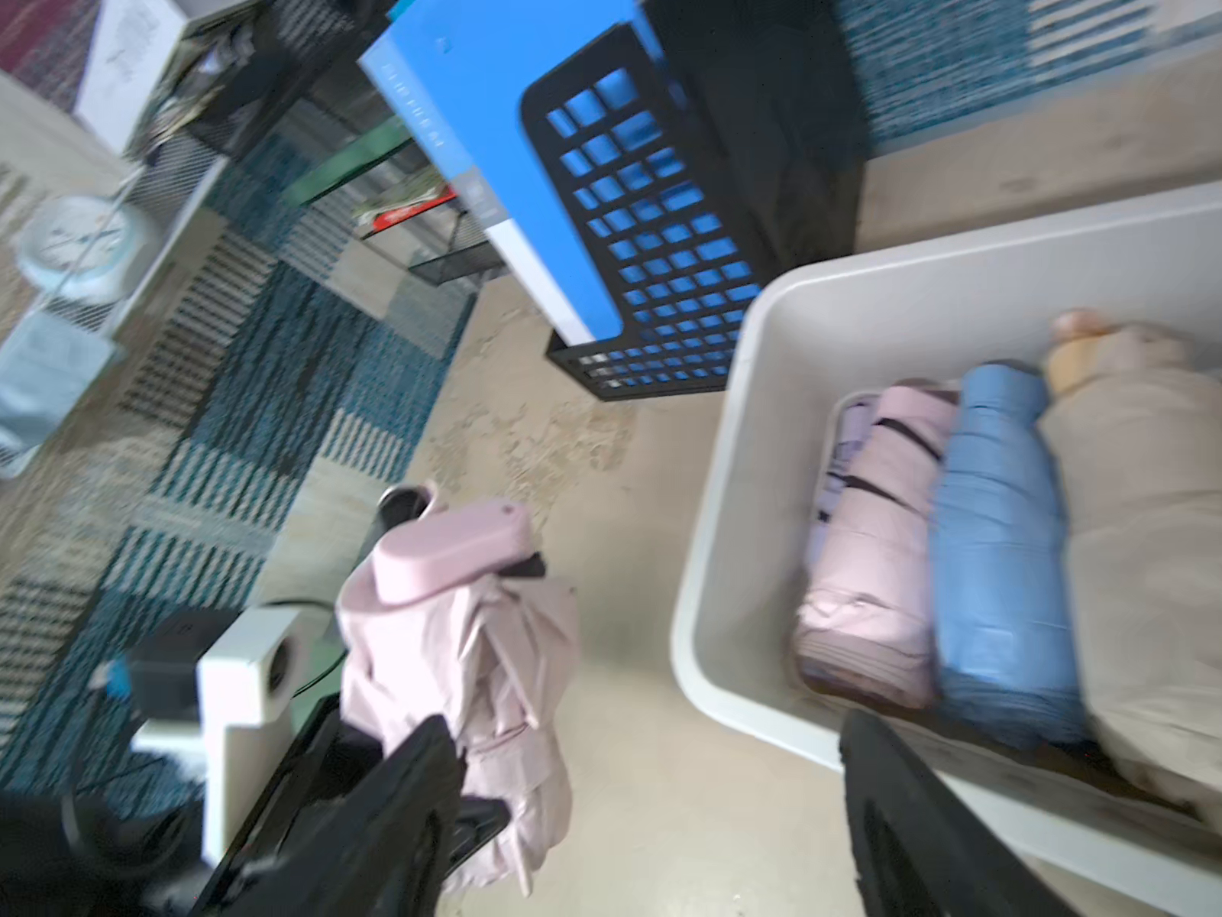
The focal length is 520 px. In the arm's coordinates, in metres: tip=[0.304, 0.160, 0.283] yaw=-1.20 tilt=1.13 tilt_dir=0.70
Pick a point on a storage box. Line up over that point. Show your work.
Storage box: at (1219, 259)
Spot straight below the gripper: (923, 787)
Offset right in the picture ≈ 0.168 m
Offset up in the picture ≈ 0.158 m
Picture right, in the arm's axes = (cos(yaw), sin(yaw)) = (cos(-1.20), sin(-1.20)) = (0.362, -0.932)
Picture up, in the arm's axes = (-sin(yaw), cos(yaw)) = (0.932, 0.362)
Move = offset right × picture right + offset up × picture up = 0.168 × (0.362, -0.932) + 0.158 × (0.932, 0.362) = (0.208, -0.099) m
Target = tip + move = (0.304, 0.160) + (0.208, -0.099) = (0.512, 0.061) m
Length of the move = √(0.208² + (-0.099)²) = 0.230 m
Already lined up (within 0.02 m)? 0.230 ≥ 0.02, so no
